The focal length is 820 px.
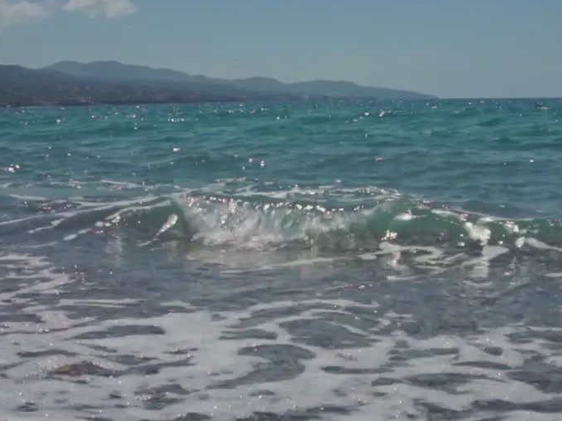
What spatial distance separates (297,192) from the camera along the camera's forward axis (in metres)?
9.84

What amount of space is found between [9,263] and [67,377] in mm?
2989

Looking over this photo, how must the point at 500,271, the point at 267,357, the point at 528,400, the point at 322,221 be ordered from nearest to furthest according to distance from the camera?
the point at 528,400 < the point at 267,357 < the point at 500,271 < the point at 322,221

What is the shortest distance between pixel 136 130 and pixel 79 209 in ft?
39.2

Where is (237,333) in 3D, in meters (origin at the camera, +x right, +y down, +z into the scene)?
(-0.26, 0.73, 4.86)

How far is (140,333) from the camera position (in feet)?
16.0

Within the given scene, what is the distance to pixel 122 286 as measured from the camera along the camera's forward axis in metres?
6.05

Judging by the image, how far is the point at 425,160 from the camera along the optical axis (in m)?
12.6

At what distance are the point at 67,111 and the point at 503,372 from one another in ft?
128

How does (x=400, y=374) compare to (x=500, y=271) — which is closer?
(x=400, y=374)

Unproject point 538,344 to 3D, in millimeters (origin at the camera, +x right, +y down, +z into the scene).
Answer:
(1465, 760, 4546)

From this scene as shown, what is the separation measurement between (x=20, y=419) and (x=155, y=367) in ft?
2.71

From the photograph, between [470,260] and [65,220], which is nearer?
[470,260]

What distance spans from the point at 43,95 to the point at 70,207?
156 ft

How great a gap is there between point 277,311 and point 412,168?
7003 millimetres

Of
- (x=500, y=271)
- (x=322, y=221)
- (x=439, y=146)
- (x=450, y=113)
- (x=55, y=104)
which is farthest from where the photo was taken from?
(x=55, y=104)

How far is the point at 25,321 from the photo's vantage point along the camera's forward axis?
16.9 ft

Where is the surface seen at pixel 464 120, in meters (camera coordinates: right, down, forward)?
(4.77, -2.34, 21.04)

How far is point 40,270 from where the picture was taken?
260 inches

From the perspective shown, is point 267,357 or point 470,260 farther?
point 470,260

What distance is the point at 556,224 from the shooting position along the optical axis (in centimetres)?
733

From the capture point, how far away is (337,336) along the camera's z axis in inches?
188

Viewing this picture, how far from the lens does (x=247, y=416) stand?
3643mm
